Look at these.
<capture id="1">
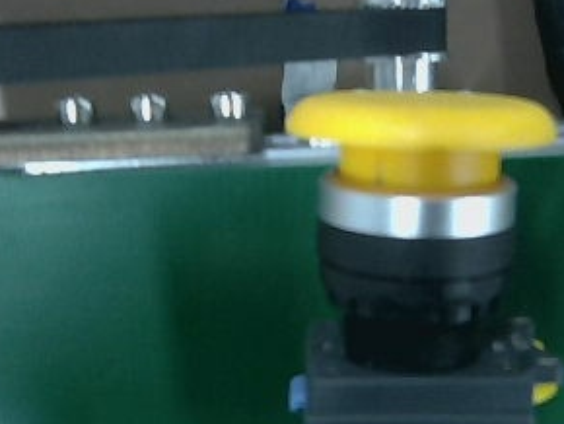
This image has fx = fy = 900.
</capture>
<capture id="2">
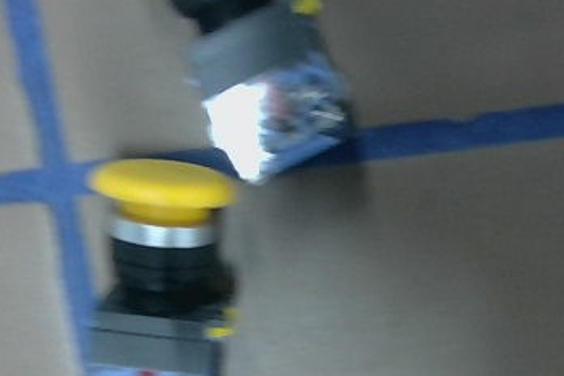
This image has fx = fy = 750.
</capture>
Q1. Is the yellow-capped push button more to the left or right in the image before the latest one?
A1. right

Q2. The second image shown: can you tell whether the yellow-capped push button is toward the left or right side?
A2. left

